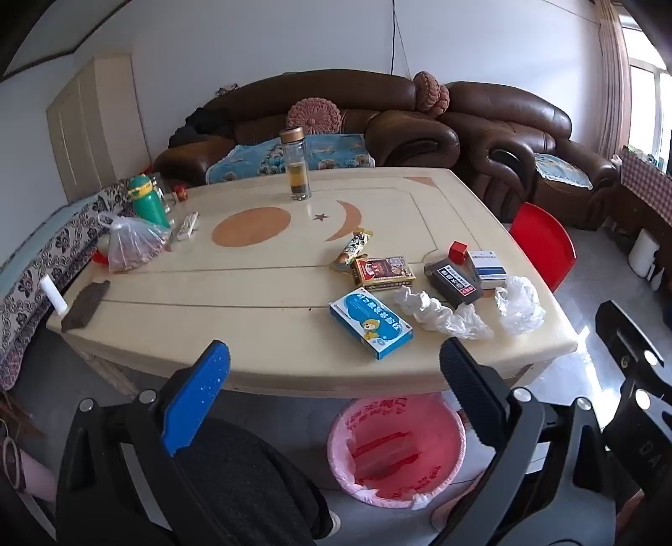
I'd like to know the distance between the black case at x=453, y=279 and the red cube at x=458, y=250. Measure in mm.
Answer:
approx. 79mm
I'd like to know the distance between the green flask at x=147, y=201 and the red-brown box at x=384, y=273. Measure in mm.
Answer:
approx. 624mm
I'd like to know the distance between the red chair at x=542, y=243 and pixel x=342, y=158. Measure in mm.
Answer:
approx. 990mm
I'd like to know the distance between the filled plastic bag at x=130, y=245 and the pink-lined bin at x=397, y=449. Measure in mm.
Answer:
approx. 877mm
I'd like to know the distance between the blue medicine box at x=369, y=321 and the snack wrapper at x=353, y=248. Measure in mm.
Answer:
approx. 168mm
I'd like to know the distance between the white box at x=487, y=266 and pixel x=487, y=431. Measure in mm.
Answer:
approx. 407mm
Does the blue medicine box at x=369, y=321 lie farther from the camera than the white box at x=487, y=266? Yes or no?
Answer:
no
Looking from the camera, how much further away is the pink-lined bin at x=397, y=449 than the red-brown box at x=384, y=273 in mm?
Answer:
approx. 151mm
